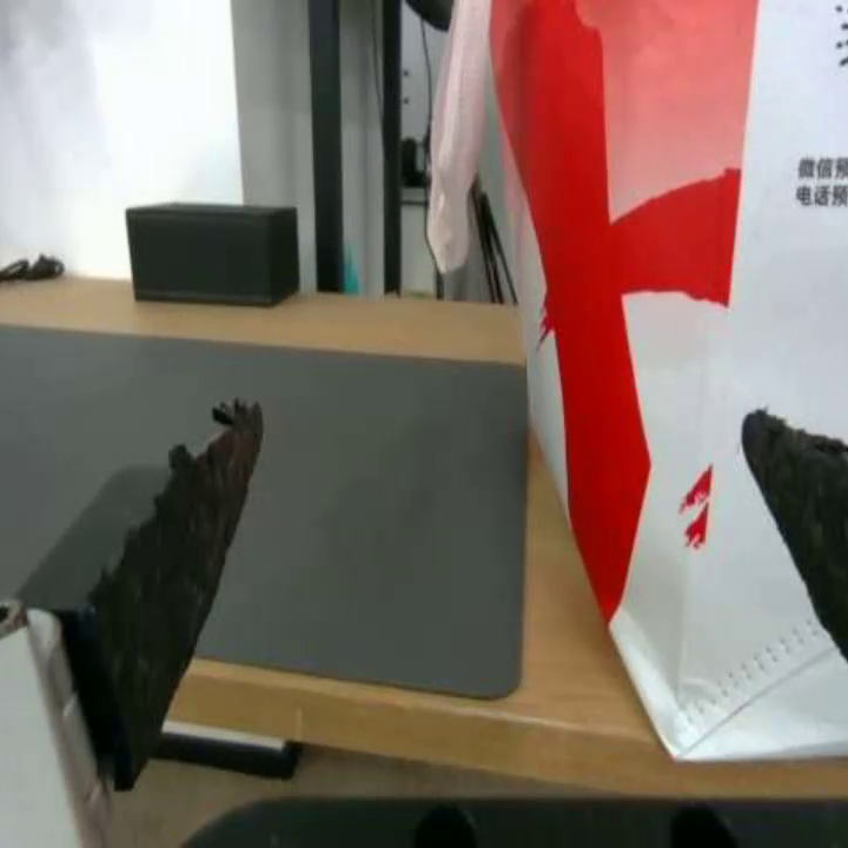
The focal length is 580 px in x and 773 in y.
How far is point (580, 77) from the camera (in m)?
0.206
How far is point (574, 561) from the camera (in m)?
0.350
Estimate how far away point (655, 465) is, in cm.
22.0
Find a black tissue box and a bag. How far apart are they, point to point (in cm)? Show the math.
Black tissue box: at (193, 251), depth ≈ 79.1 cm
Bag: at (763, 198), depth ≈ 18.6 cm
Difference across the image ≈ 47.6 cm
Depth difference = 79.1 - 18.6 = 60.5 cm
Total distance = √(difference across the image² + depth difference²) = √(47.6² + 60.5²) = 77.0 cm
